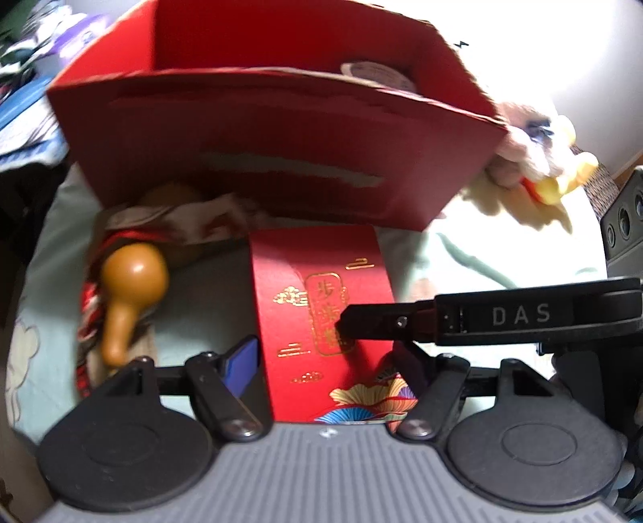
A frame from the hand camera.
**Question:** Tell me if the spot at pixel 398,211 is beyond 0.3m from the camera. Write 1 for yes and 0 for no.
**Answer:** 0

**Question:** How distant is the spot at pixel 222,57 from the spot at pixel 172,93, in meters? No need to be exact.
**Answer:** 0.20m

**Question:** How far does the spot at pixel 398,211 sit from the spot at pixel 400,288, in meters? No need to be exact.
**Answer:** 0.06m

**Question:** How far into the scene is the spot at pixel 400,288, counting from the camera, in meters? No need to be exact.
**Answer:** 0.23m

